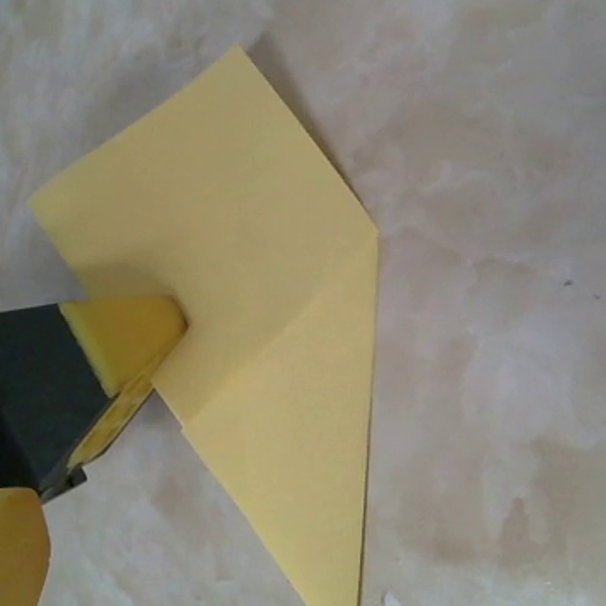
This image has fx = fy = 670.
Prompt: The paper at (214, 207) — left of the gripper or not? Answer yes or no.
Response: yes

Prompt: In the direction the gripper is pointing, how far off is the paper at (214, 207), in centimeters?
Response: approximately 16 centimeters

